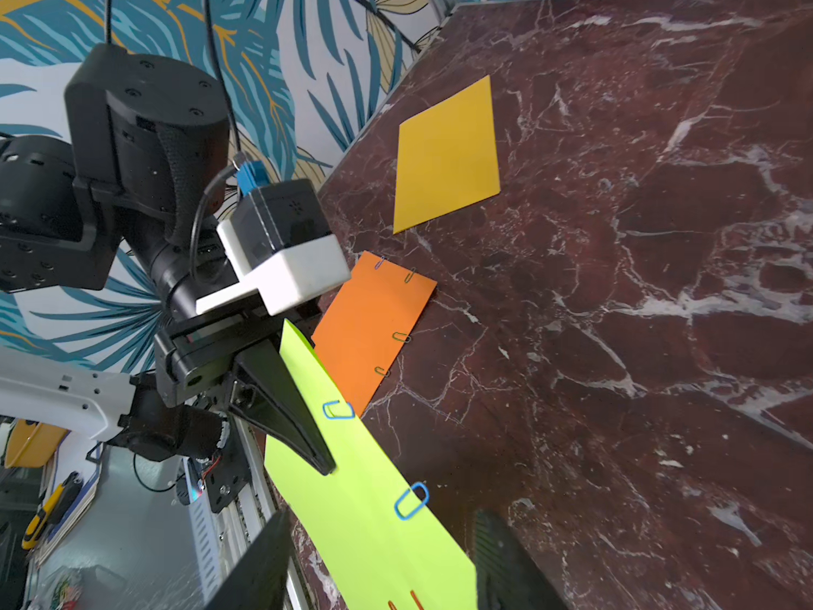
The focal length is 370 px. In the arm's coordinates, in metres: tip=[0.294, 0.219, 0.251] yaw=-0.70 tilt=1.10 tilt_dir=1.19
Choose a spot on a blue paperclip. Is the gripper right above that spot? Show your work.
Blue paperclip: pixel (398, 512)
Where the gripper would land: (551, 550)
Offset right in the image ≈ -0.039 m
Offset up in the image ≈ 0.012 m
Image right, in the arm's axes = (cos(yaw), sin(yaw)) = (cos(-0.70), sin(-0.70)) = (0.765, -0.644)
Image up, in the arm's axes = (-sin(yaw), cos(yaw)) = (0.644, 0.765)
Move = offset right · image right + offset up · image up = -0.039 · (0.765, -0.644) + 0.012 · (0.644, 0.765) = (-0.022, 0.034) m
New position = tip + move = (0.294, 0.219) + (-0.022, 0.034) = (0.272, 0.253) m
Length of the move = √((-0.022)² + 0.034²) = 0.040 m
Lined up (within 0.02 m)? 0.040 ≥ 0.02, so no
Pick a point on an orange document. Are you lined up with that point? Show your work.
Orange document: pixel (362, 335)
Where the gripper would land: (551, 550)
Offset right in the image ≈ -0.179 m
Offset up in the image ≈ 0.220 m
Image right, in the arm's axes = (cos(yaw), sin(yaw)) = (cos(-0.70), sin(-0.70)) = (0.765, -0.644)
Image up, in the arm's axes = (-sin(yaw), cos(yaw)) = (0.644, 0.765)
Move = offset right · image right + offset up · image up = -0.179 · (0.765, -0.644) + 0.220 · (0.644, 0.765) = (0.005, 0.284) m
New position = tip + move = (0.294, 0.219) + (0.005, 0.284) = (0.299, 0.503) m
Length of the move = √(0.005² + 0.284²) = 0.284 m
Lined up (within 0.02 m)? 0.284 ≥ 0.02, so no
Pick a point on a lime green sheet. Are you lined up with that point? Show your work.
Lime green sheet: pixel (387, 557)
Where the gripper would land: (551, 550)
Offset right in the image ≈ -0.062 m
Offset up in the image ≈ -0.005 m
Image right, in the arm's axes = (cos(yaw), sin(yaw)) = (cos(-0.70), sin(-0.70)) = (0.765, -0.644)
Image up, in the arm's axes = (-sin(yaw), cos(yaw)) = (0.644, 0.765)
Move = offset right · image right + offset up · image up = -0.062 · (0.765, -0.644) + (-0.005) · (0.644, 0.765) = (-0.051, 0.036) m
New position = tip + move = (0.294, 0.219) + (-0.051, 0.036) = (0.243, 0.255) m
Length of the move = √((-0.051)² + 0.036²) = 0.062 m
Lined up (within 0.02 m)? 0.062 ≥ 0.02, so no
